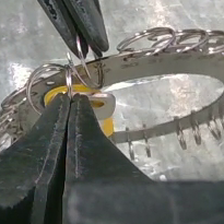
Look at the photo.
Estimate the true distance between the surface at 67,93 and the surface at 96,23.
The distance is about 2.7 cm.
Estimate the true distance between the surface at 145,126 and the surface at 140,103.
The distance is about 2.2 cm.
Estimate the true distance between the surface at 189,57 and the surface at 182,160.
The distance is about 20.6 cm.
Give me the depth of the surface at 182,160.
Its depth is about 36.4 cm.
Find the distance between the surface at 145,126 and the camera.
36.7 cm or so.
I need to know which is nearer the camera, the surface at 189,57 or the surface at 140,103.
The surface at 189,57 is the nearer one.
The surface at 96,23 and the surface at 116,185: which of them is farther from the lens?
Probably the surface at 96,23.
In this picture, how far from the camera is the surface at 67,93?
It's 15.4 cm away.
